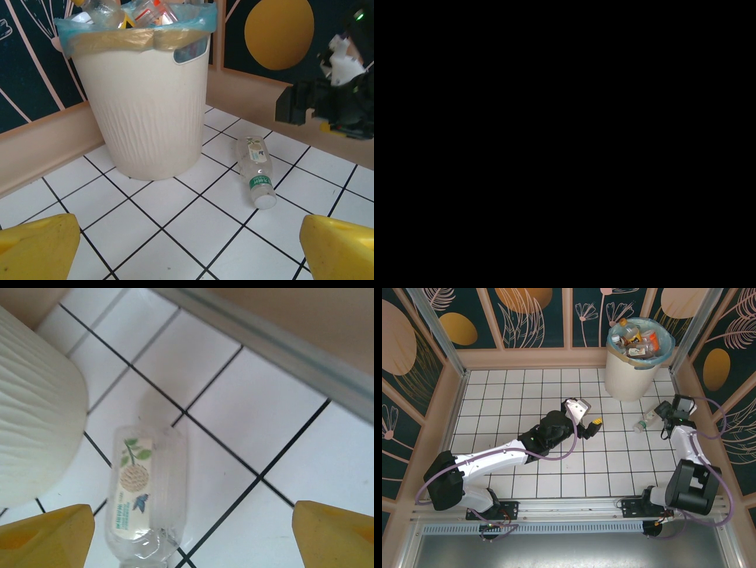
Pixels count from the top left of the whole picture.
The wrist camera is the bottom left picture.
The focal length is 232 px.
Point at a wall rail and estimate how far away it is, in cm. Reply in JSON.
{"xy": [280, 353], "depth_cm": 23.5}
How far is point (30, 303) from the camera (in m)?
0.364
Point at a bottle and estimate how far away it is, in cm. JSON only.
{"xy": [146, 492], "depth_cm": 17.5}
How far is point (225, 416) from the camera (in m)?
0.232
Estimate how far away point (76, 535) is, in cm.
8.1
